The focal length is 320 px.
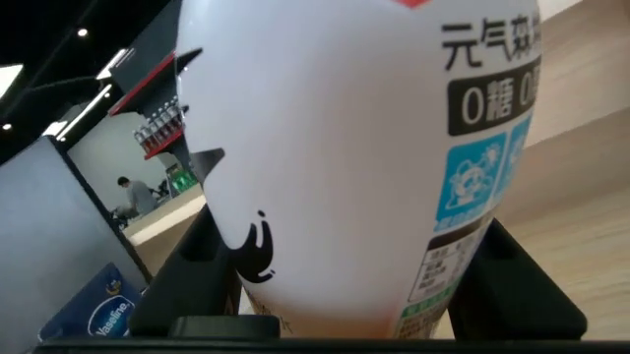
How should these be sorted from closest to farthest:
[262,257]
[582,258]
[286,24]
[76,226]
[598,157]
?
[286,24] < [262,257] < [582,258] < [598,157] < [76,226]

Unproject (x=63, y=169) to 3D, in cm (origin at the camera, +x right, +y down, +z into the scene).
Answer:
(-38.7, -1.2, 49.6)

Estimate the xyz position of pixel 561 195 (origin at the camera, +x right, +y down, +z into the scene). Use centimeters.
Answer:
(24.6, 1.8, 32.2)

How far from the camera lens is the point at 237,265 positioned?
0.08 metres

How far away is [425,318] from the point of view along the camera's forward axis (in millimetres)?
78

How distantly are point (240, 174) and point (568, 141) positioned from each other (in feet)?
1.44

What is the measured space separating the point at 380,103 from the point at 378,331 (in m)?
0.05

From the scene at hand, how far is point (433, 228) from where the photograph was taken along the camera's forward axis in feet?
0.20

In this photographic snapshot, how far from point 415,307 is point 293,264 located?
30mm

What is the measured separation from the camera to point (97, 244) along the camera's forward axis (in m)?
0.52

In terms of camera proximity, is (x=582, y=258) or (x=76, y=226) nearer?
(x=582, y=258)

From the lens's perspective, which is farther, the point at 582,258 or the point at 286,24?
the point at 582,258

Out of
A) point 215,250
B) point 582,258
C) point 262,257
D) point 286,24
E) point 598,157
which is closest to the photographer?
point 286,24

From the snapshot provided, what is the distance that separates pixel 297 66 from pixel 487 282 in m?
0.06

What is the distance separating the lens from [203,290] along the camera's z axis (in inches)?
2.95

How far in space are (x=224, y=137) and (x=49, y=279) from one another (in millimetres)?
658

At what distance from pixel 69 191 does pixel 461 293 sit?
59.6 centimetres

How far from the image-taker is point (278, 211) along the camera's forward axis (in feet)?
0.20

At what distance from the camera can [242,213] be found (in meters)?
0.07

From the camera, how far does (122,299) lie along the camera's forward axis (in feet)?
0.90

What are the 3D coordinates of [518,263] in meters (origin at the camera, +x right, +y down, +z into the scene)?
(0.050, 0.021, 0.079)

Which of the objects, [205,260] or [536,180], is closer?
[205,260]

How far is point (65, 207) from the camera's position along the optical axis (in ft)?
1.68
